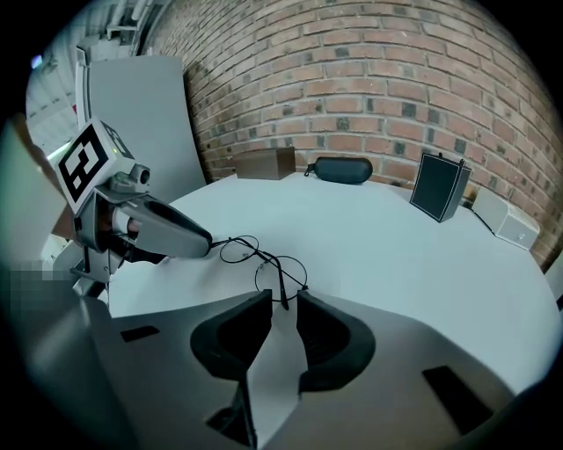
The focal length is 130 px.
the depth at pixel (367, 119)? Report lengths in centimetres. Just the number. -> 28.6
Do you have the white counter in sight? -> yes
